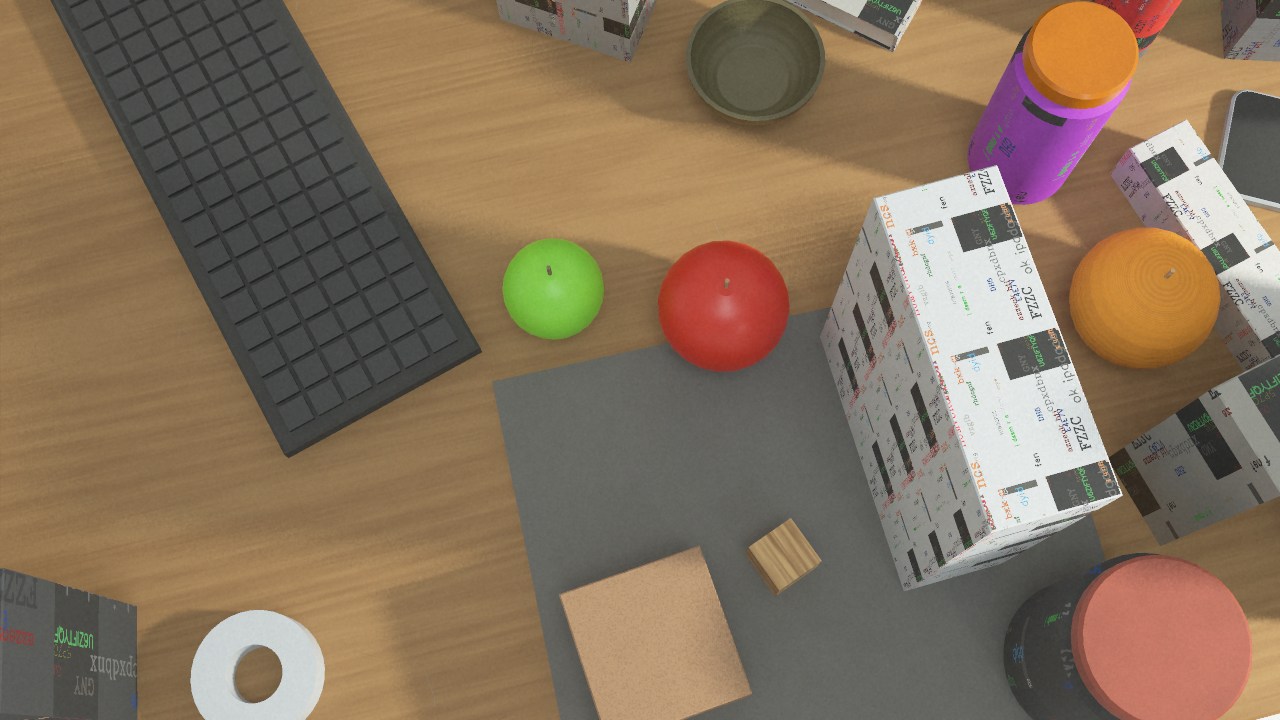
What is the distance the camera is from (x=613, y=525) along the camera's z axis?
804 millimetres

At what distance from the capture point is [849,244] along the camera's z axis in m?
0.85

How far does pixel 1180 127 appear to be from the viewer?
2.720 ft

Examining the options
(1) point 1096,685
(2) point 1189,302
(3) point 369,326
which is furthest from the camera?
(3) point 369,326

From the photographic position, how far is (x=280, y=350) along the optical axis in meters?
0.82

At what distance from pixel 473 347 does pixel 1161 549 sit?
41.7cm

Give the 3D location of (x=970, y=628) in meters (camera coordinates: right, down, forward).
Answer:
(0.188, 0.152, 0.785)

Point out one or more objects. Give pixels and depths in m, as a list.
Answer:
- keyboard (272, 206): 0.847 m

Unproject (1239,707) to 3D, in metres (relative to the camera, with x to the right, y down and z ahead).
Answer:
(0.335, 0.194, 0.773)

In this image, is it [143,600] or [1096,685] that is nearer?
[1096,685]

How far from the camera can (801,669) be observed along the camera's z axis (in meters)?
0.78

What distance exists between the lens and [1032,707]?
0.75 metres

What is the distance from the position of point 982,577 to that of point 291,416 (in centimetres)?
41.1

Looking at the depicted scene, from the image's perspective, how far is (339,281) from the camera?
832 millimetres

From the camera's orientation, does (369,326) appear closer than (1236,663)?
No

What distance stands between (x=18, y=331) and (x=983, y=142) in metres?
0.59

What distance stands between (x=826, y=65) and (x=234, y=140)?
376mm

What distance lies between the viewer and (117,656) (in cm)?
75.9
